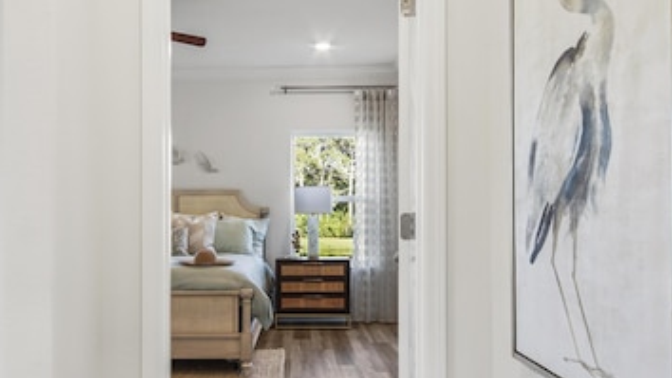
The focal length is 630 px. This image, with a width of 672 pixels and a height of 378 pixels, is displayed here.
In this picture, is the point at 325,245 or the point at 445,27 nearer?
the point at 445,27

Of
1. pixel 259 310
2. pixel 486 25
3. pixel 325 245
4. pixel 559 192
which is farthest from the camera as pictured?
pixel 325 245

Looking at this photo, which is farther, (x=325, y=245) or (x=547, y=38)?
(x=325, y=245)

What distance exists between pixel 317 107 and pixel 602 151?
5.46 m

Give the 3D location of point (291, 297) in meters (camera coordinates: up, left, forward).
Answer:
(-1.04, 0.44, 6.02)

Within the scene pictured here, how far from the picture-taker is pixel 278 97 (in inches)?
254

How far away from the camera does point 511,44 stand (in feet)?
5.28

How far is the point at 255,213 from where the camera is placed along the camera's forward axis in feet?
20.8

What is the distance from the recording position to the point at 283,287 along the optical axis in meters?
6.02

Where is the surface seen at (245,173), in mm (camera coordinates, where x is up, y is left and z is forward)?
(156, 943, 6440)

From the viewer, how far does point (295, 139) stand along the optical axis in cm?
654

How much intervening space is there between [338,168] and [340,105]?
2.15ft

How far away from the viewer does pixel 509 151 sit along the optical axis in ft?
5.54

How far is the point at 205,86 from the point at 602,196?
5.71 m

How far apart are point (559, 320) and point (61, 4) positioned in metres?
1.31

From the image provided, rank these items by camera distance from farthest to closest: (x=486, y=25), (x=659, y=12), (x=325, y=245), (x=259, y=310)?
(x=325, y=245)
(x=259, y=310)
(x=486, y=25)
(x=659, y=12)

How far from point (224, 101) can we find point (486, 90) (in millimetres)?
4850

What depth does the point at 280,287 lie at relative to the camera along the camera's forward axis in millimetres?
6039

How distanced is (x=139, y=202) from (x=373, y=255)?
4737 mm

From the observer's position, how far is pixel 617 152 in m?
1.05

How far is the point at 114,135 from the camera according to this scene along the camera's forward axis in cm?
179

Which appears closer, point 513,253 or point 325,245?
point 513,253

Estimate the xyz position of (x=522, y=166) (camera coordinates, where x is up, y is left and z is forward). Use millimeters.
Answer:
(53, -432, 1507)
